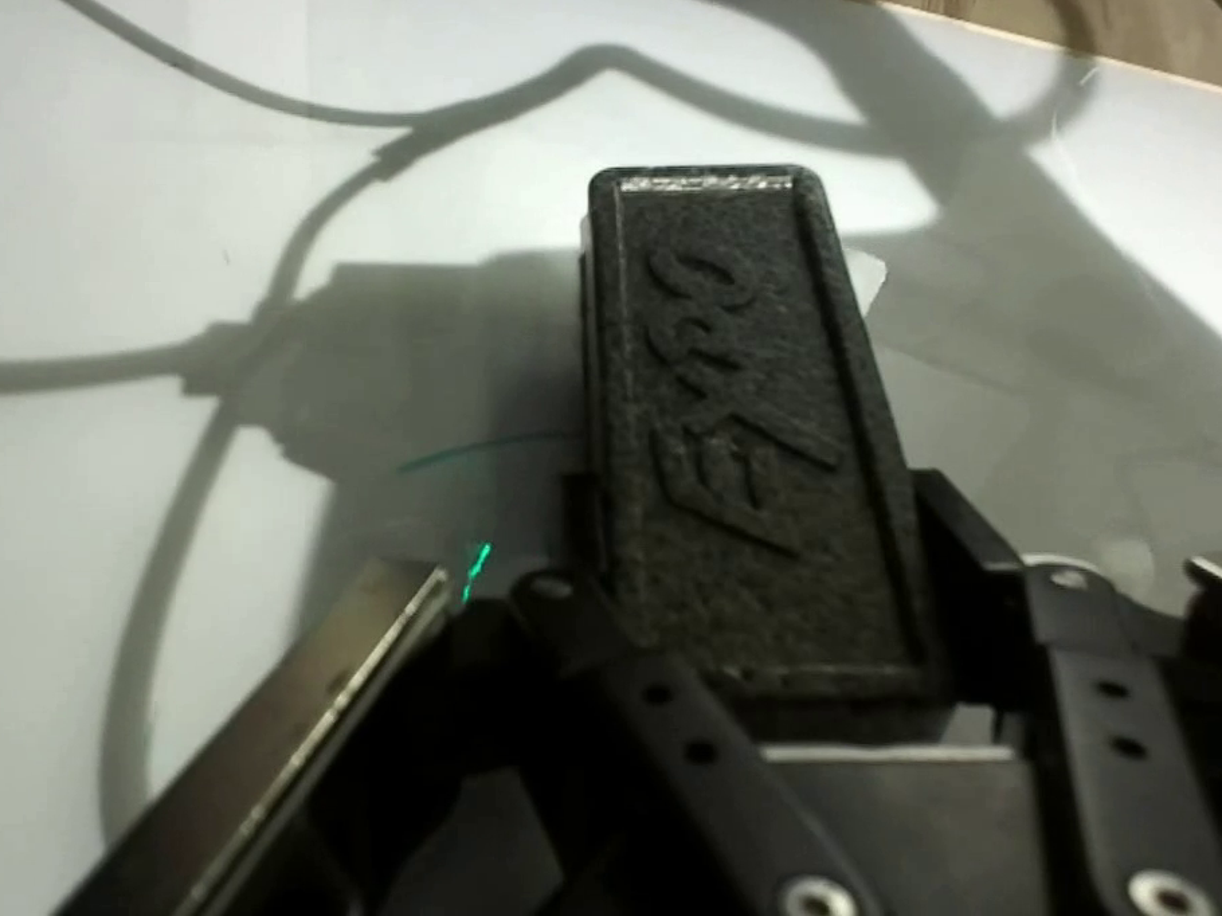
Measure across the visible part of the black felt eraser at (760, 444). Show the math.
Physical span ≈ 4.9 cm
Opposite edges: (597, 475), (891, 421)
Span in the image = √((891 - 597)² + (475 - 421)²) = 299 px
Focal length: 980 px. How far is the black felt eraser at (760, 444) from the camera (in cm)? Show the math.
Distance = focal length · physical span / span in the image = 980 · 4.9 / 299 = 16.1 cm
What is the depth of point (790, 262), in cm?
18.7
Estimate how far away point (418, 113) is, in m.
0.312
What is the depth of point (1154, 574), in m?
0.218
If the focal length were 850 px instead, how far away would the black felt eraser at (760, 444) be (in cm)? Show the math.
Distance = focal length · physical span / span in the image = 850 · 4.9 / 299 = 13.9 cm
